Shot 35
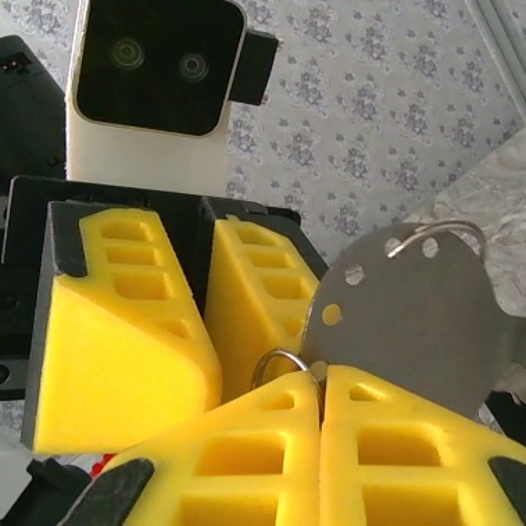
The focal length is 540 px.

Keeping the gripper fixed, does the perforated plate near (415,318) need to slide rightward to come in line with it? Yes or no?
No
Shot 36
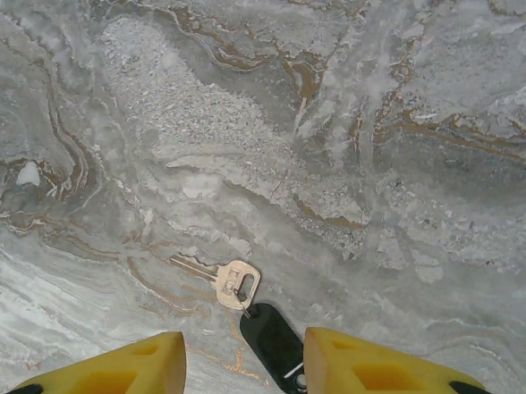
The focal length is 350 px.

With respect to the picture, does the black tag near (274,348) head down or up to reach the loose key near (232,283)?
Up
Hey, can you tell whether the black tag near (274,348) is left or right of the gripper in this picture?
Right
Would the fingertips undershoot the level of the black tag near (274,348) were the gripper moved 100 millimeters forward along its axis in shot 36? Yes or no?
No
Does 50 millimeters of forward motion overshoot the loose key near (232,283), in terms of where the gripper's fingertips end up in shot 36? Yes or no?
No
